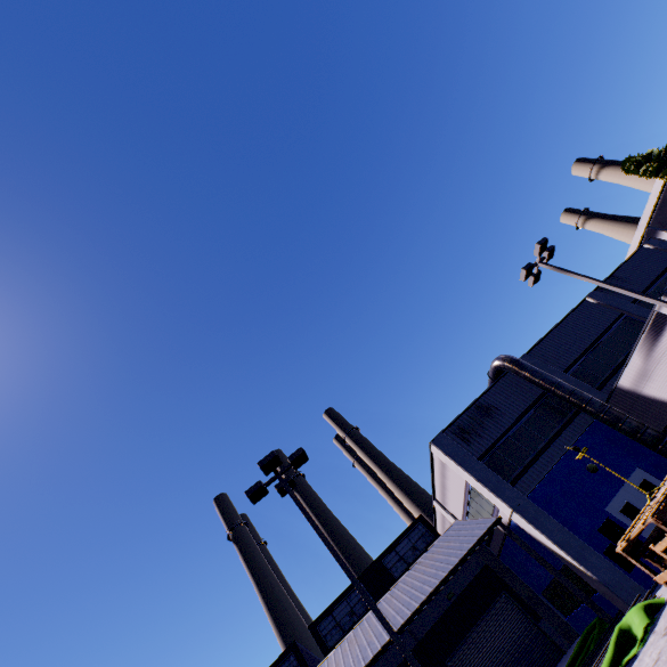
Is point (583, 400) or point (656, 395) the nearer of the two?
point (656, 395)

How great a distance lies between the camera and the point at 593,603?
51.3ft

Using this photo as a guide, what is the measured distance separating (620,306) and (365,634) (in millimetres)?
25545

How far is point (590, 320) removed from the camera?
979 inches

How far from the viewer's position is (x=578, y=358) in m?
22.9

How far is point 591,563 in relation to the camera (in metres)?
15.4

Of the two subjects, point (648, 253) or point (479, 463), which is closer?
point (479, 463)

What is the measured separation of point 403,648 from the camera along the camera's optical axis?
8.73 metres

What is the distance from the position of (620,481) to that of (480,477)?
623 cm

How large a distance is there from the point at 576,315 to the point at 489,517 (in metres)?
14.7

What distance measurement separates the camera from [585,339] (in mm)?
23873

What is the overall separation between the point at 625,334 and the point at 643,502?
11.1 m

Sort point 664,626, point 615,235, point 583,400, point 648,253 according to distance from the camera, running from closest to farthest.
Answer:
point 664,626 < point 583,400 < point 648,253 < point 615,235

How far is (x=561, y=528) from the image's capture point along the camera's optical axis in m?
16.5

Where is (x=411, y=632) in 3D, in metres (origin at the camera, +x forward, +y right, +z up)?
(20.68, 4.43, -17.09)

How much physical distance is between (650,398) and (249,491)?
19123 mm

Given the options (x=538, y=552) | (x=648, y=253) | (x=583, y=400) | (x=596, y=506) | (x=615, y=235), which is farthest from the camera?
(x=615, y=235)

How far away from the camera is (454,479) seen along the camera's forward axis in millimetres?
21469

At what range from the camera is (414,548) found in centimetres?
2642

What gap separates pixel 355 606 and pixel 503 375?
18.5 meters

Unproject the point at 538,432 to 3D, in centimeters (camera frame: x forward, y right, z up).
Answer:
(2021, 1124, -547)

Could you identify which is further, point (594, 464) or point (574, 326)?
point (574, 326)

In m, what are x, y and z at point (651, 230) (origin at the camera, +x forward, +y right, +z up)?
(45.49, 38.56, 12.36)
